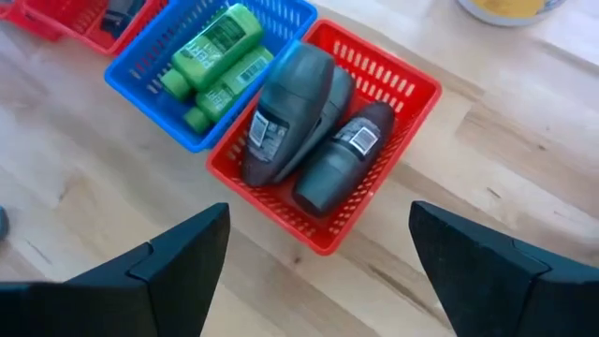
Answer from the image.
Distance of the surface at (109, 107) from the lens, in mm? 308 mm
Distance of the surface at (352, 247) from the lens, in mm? 259 mm
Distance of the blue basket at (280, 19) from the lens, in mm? 281 mm
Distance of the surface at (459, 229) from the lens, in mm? 81 mm
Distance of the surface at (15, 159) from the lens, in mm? 303 mm
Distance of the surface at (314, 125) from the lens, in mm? 224 mm
